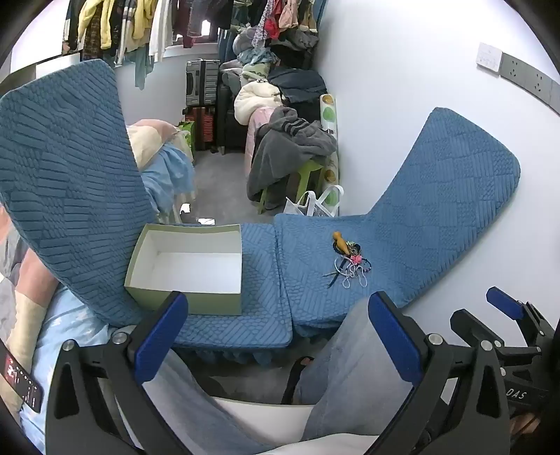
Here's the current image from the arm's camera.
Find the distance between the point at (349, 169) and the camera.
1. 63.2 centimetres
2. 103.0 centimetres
2. 103.0 centimetres
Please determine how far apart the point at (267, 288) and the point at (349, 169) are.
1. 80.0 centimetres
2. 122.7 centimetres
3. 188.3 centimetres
1. 80.0 centimetres
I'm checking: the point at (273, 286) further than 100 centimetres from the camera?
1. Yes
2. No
2. No
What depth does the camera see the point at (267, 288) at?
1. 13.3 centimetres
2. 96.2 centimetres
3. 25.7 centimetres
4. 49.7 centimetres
4. 49.7 centimetres
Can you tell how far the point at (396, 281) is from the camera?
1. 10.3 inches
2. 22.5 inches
2. 22.5 inches
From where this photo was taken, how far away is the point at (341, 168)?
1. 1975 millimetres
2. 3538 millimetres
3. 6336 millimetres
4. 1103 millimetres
4. 1103 millimetres
